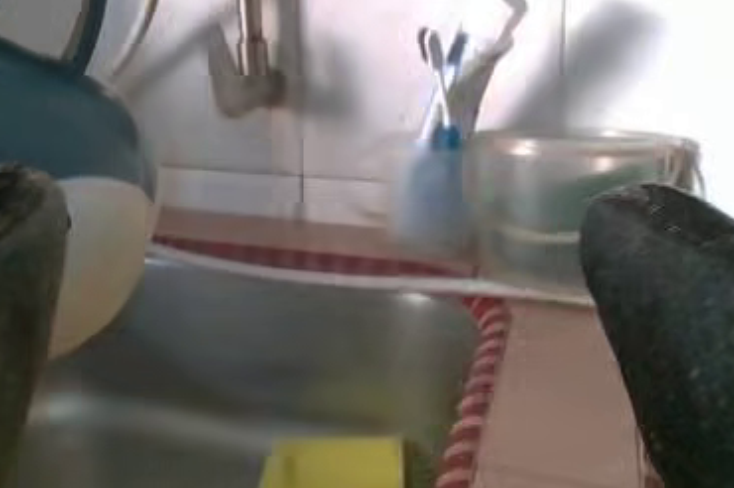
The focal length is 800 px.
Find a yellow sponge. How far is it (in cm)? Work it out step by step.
Location: (340, 487)
Edges: (261, 480), (404, 487)
Size in pixels = √((404 - 261)² + (487 - 480)²) = 143 px
Actual size ≈ 9.4 cm
Distance from the camera = focal length × actual size / size in pixels = 800 × 9.4 / 143 = 52.6 cm
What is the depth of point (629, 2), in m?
0.51
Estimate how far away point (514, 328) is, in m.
0.45
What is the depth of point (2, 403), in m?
0.08
